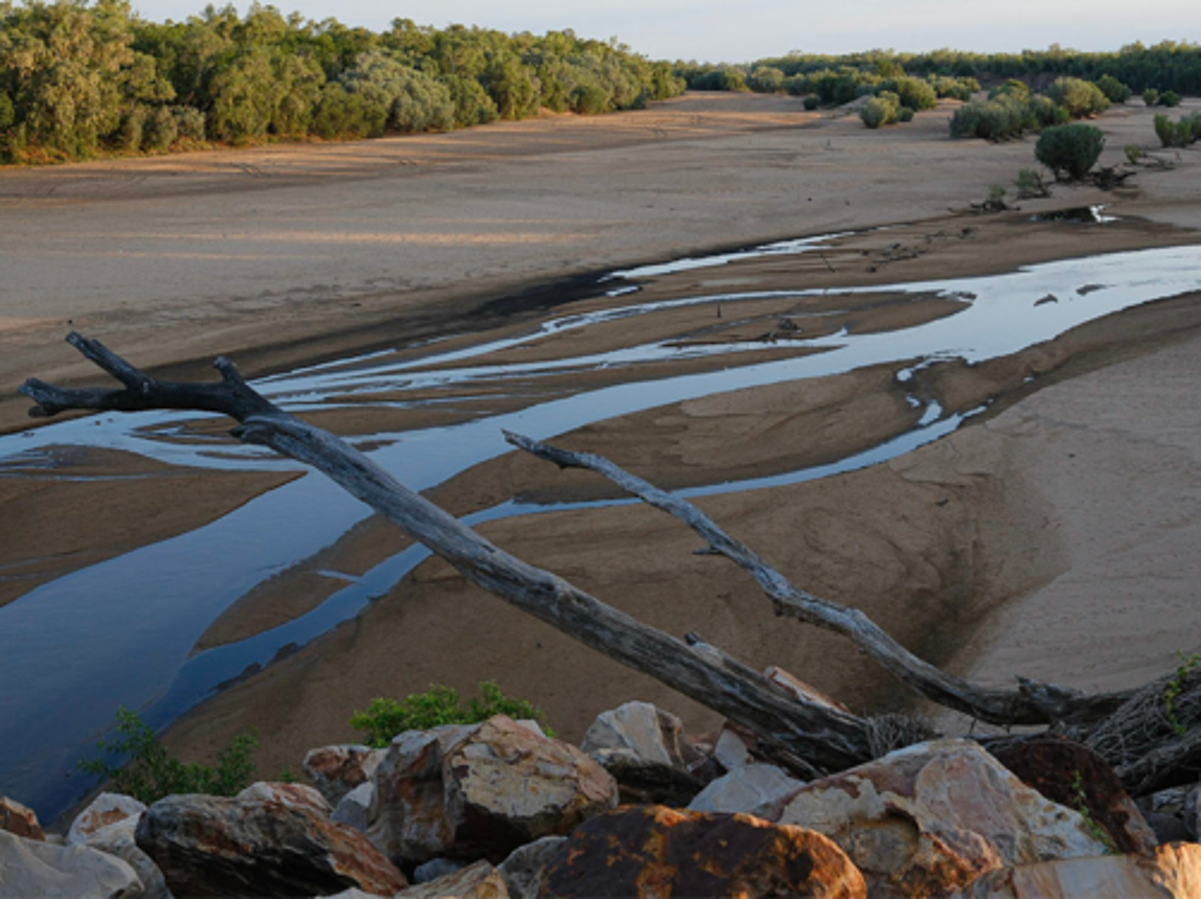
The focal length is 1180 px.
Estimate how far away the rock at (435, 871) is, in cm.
488.5
